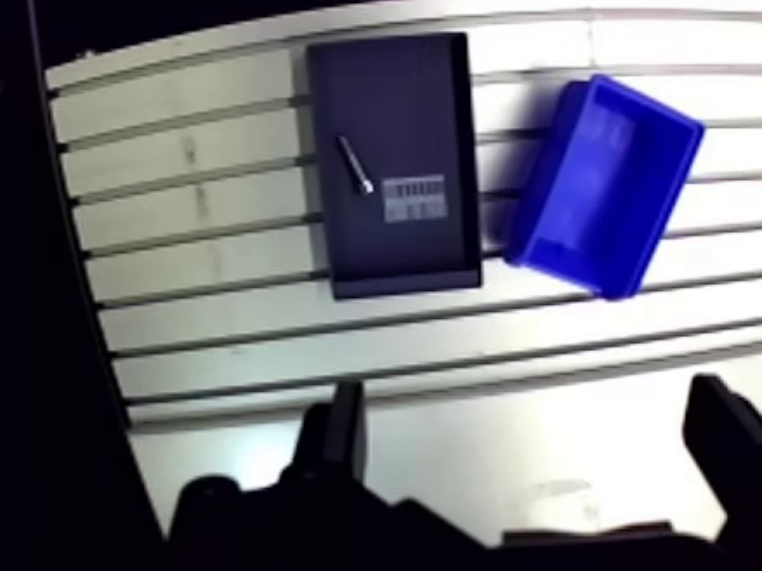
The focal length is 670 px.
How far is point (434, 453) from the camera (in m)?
0.625
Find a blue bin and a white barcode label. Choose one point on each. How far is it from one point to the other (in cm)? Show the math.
Blue bin: pixel (615, 157), depth ≈ 54.7 cm
White barcode label: pixel (413, 193), depth ≈ 54.4 cm
Offset across the image ≈ 17.8 cm
Depth offset = 54.7 - 54.4 = 0.3 cm
Total distance = √(offset across the image² + depth offset²) = √(17.8² + 0.3²) = 17.8 cm
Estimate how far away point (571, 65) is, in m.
0.518
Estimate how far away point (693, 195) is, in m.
0.562
